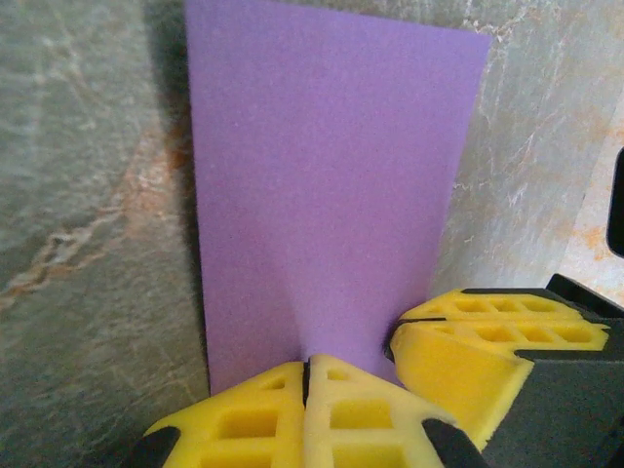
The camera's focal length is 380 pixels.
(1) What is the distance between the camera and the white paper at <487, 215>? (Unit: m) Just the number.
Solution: Not in view
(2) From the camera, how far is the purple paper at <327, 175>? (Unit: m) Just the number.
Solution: 0.078
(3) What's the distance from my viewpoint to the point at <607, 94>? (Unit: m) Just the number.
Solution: 0.355
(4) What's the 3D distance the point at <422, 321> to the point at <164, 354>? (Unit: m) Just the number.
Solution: 0.088
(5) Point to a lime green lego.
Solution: No lime green lego in this image
